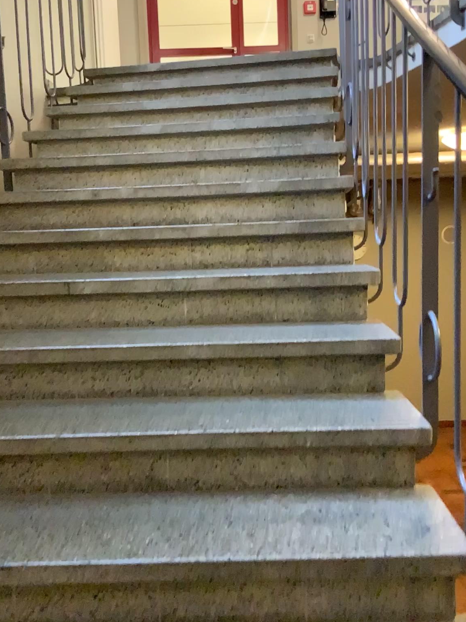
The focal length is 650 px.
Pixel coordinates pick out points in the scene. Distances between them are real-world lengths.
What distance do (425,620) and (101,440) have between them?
0.83m

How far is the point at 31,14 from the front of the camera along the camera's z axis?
351 centimetres

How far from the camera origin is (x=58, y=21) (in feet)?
13.0

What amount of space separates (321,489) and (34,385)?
0.88 m

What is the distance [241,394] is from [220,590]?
24.0 inches

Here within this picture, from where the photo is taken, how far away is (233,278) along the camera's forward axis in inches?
85.1

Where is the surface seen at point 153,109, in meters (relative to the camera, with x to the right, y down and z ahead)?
(-0.44, -1.11, 3.58)

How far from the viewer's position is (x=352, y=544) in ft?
4.41

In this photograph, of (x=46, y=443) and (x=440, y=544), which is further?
(x=46, y=443)

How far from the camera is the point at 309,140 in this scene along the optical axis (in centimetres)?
312

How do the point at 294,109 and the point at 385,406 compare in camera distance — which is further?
the point at 294,109

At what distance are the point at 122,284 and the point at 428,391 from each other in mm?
1104

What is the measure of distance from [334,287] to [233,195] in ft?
2.46

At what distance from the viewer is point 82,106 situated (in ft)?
12.1

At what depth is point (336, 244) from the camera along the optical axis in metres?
2.37

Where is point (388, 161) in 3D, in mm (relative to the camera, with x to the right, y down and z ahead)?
(475, -454, 1982)

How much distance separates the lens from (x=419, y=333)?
166 centimetres

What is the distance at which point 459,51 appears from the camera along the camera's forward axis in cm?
322

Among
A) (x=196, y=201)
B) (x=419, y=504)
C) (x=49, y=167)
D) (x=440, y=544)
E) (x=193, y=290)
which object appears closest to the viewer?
(x=440, y=544)

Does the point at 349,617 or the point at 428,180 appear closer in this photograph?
the point at 349,617

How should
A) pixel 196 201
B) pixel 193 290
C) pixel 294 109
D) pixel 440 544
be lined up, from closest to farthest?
pixel 440 544, pixel 193 290, pixel 196 201, pixel 294 109

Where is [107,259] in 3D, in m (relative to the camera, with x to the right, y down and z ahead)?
(-0.48, -0.19, 2.46)

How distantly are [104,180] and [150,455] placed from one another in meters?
1.60
